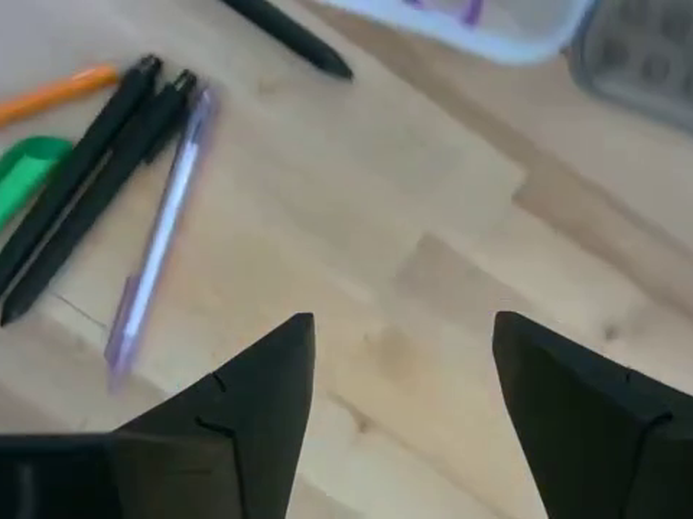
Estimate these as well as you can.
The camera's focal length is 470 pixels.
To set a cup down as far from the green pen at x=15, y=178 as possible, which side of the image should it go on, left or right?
Right
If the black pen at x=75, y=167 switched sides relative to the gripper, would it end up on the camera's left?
No
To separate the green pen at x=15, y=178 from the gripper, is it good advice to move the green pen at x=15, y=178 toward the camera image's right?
No
